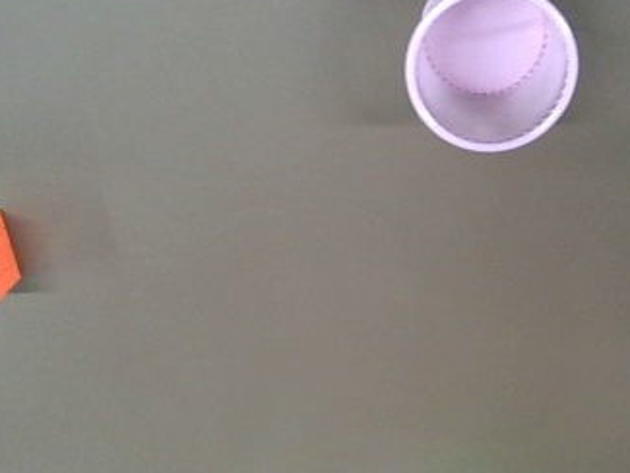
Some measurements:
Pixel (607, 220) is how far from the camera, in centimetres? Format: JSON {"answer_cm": 51.9}
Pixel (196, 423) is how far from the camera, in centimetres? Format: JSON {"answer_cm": 65.5}
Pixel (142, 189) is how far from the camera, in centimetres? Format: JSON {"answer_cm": 56.1}
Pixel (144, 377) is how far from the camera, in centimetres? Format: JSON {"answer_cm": 64.0}
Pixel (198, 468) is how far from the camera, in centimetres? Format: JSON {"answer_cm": 67.8}
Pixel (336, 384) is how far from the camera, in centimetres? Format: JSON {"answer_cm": 61.7}
